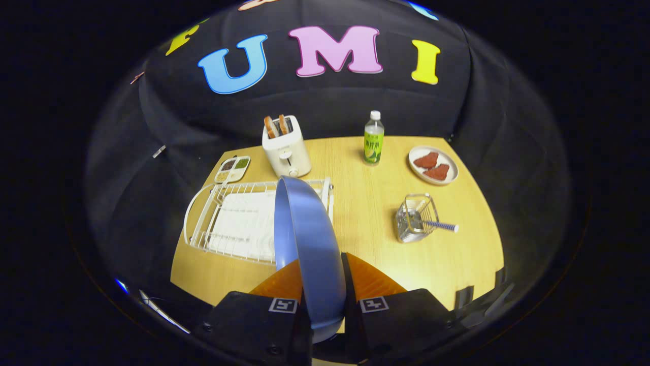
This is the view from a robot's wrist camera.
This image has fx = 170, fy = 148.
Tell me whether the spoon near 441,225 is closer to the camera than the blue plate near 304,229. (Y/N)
N
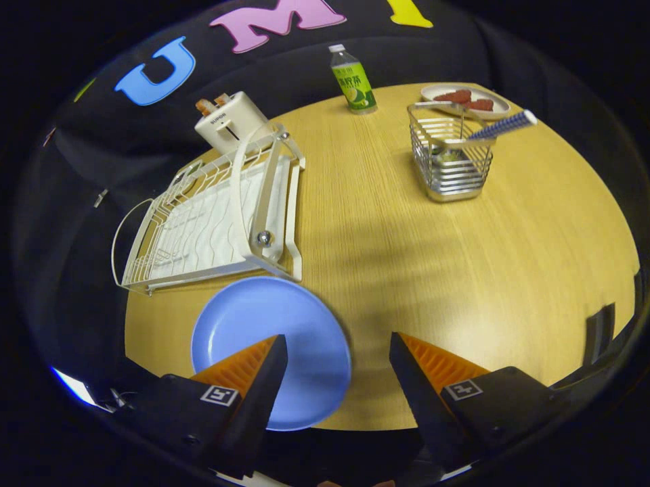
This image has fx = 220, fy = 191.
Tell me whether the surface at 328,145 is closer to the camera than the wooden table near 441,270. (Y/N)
N
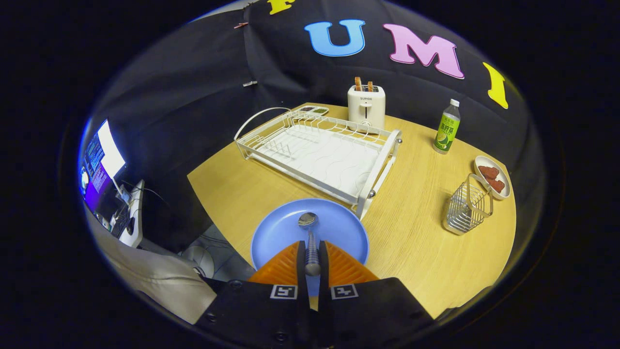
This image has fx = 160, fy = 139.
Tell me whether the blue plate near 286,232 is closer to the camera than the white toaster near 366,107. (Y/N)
Y
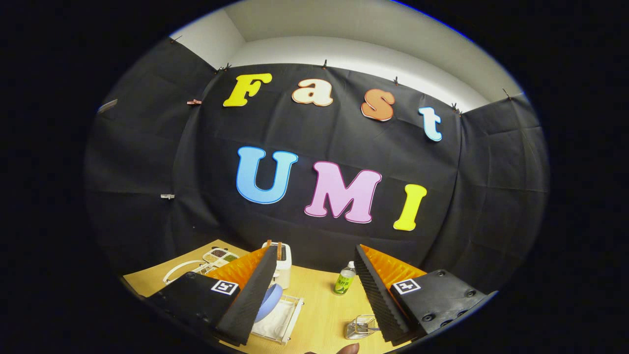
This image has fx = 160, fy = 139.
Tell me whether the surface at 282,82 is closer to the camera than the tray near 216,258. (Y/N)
N
